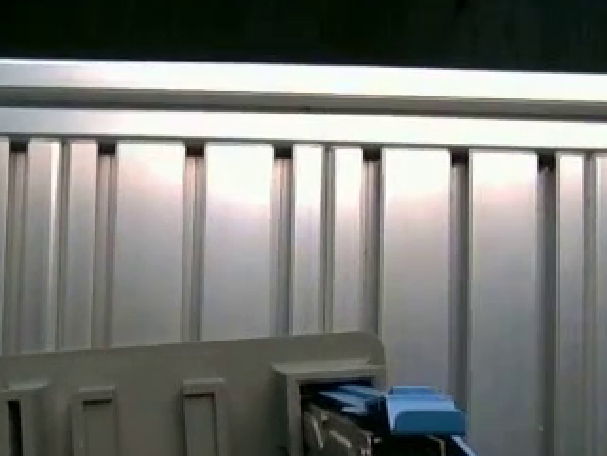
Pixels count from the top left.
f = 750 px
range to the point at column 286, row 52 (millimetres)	1198
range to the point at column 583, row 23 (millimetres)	1255
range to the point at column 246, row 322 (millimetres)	327
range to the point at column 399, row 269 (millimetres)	339
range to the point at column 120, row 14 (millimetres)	1177
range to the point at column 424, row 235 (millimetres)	343
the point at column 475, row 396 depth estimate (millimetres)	334
